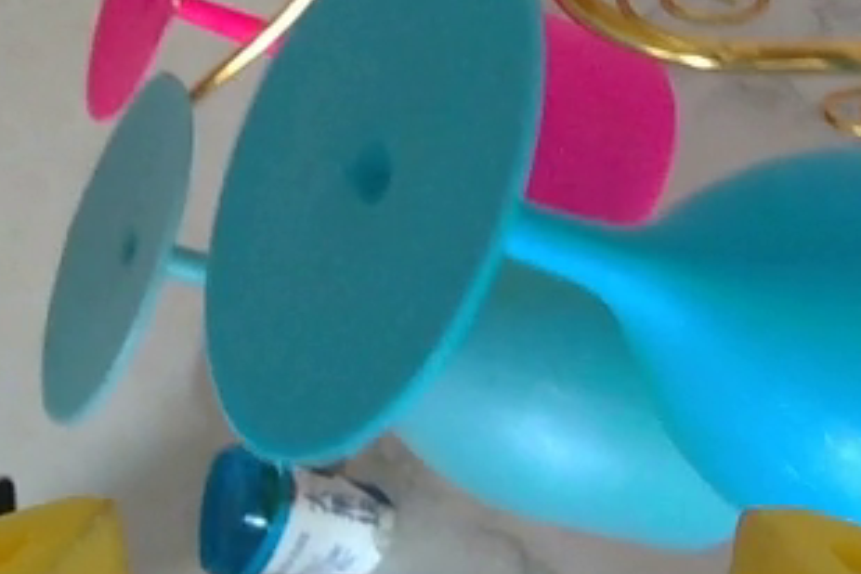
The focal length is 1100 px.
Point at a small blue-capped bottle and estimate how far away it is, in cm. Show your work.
Location: (288, 519)
Opposite edges: (202, 514), (391, 514)
Apparent size = 391 - 202 = 189 px
Real size ≈ 12.8 cm
Distance from the camera = focal length × real size / apparent size = 1100 × 12.8 / 189 = 74.5 cm
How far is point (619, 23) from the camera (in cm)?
30.0
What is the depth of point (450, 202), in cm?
12.4
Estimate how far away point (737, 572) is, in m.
0.09
